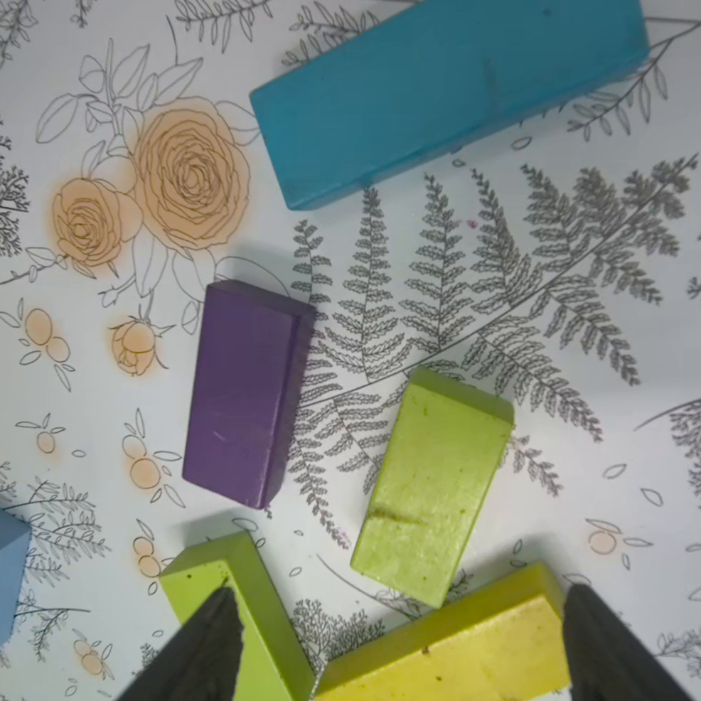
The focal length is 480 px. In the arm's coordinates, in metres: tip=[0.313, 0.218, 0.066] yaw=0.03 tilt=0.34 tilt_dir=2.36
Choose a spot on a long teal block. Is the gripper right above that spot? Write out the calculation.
Long teal block: at (532, 32)
Where the gripper would land: (432, 499)
Error right in the picture ~ 0.019 m
Error up in the picture ~ 0.108 m
Picture right, in the arm's axes = (cos(yaw), sin(yaw)) = (cos(0.03), sin(0.03)) = (1.000, 0.030)
Picture up, in the arm's axes = (-sin(yaw), cos(yaw)) = (-0.030, 1.000)
Move = error right * picture right + error up * picture up = 0.019 * (1.000, 0.030) + 0.108 * (-0.030, 1.000) = (0.016, 0.109) m
Target = tip + move = (0.313, 0.218) + (0.016, 0.109) = (0.329, 0.327) m
Distance to move = sqrt(0.016**2 + 0.109**2) = 0.110 m
Lined up (within 0.02 m)? 0.110 >= 0.02, so no
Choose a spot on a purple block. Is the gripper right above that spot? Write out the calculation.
Purple block: at (257, 325)
Where the gripper would land: (432, 499)
Error right in the picture ~ -0.051 m
Error up in the picture ~ 0.044 m
Picture right, in the arm's axes = (cos(yaw), sin(yaw)) = (cos(0.03), sin(0.03)) = (1.000, 0.030)
Picture up, in the arm's axes = (-sin(yaw), cos(yaw)) = (-0.030, 1.000)
Move = error right * picture right + error up * picture up = -0.051 * (1.000, 0.030) + 0.044 * (-0.030, 1.000) = (-0.052, 0.042) m
Target = tip + move = (0.313, 0.218) + (-0.052, 0.042) = (0.261, 0.260) m
Distance to move = sqrt((-0.052)**2 + 0.042**2) = 0.067 m
Lined up (within 0.02 m)? 0.067 >= 0.02, so no
